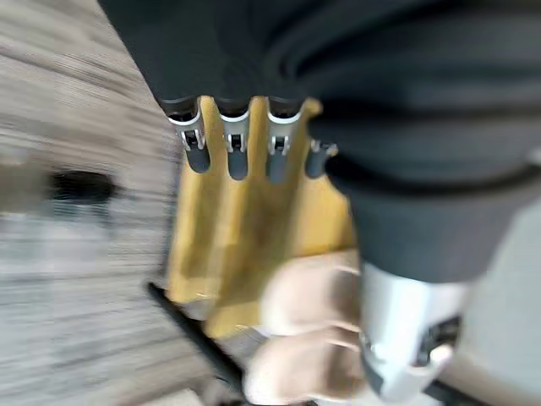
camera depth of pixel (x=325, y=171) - 8.6 centimetres
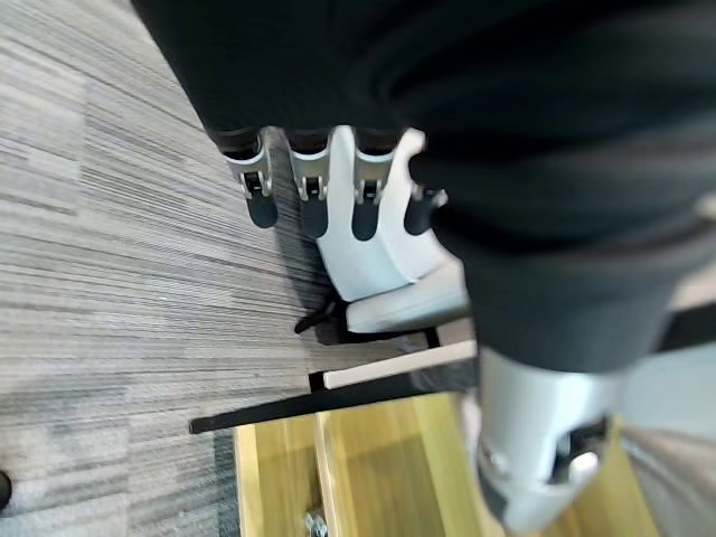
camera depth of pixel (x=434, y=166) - 5.6 centimetres
